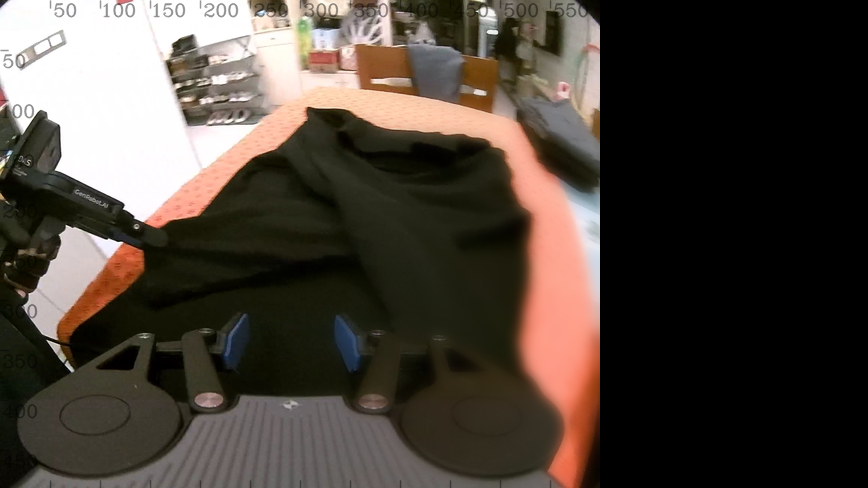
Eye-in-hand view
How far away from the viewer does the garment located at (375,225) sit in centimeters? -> 26
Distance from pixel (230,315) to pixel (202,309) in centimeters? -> 3
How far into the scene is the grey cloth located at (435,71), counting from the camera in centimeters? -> 56
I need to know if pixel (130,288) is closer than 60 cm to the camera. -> Yes.
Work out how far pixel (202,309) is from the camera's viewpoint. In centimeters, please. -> 25
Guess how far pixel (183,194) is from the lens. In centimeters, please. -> 40
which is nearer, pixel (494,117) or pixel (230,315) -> pixel (230,315)
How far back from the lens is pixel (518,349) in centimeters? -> 17
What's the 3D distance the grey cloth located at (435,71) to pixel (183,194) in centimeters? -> 69
